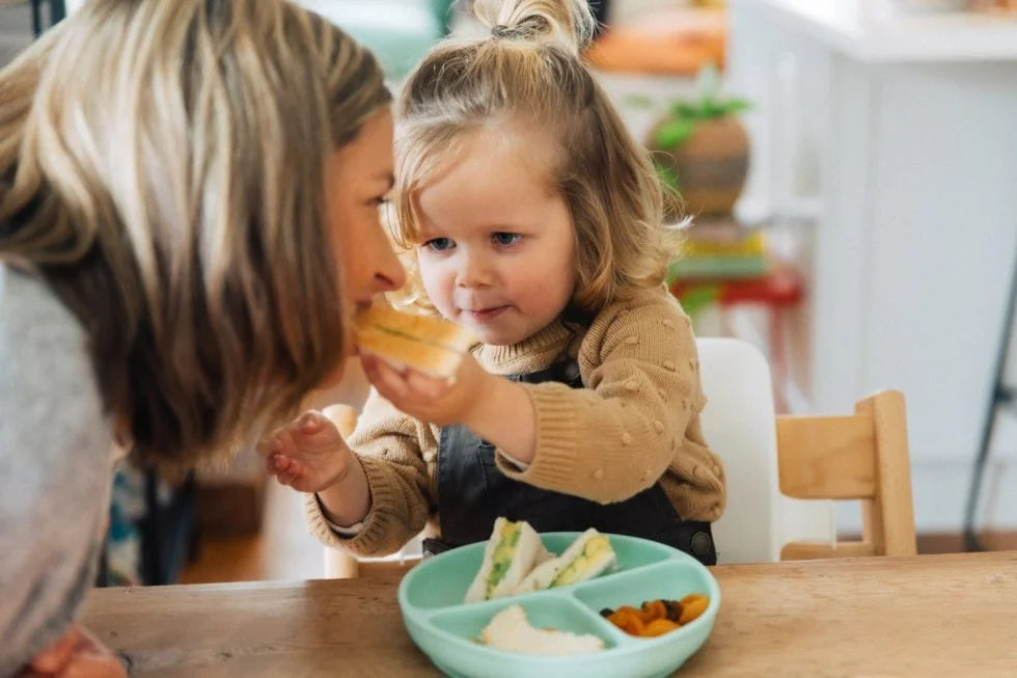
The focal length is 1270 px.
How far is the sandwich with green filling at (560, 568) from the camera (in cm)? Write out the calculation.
Opposite edges: (521, 593), (603, 533)
Physical size ≈ 8.0 cm
Size in pixels = √((603 - 521)² + (593 - 533)²) = 102 px
Distance from the camera = focal length · physical size / size in pixels = 1270 · 8.0 / 102 = 99.6 cm
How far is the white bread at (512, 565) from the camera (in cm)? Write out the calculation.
Opposite edges: (506, 518), (471, 603)
Physical size ≈ 7.2 cm
Size in pixels = √((506 - 471)² + (603 - 518)²) = 92 px
Distance from the camera = focal length · physical size / size in pixels = 1270 · 7.2 / 92 = 99.4 cm
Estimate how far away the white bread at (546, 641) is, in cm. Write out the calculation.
Opposite edges: (491, 619), (603, 650)
Physical size ≈ 8.2 cm
Size in pixels = √((603 - 491)² + (650 - 619)²) = 116 px
Distance from the camera = focal length · physical size / size in pixels = 1270 · 8.2 / 116 = 89.8 cm
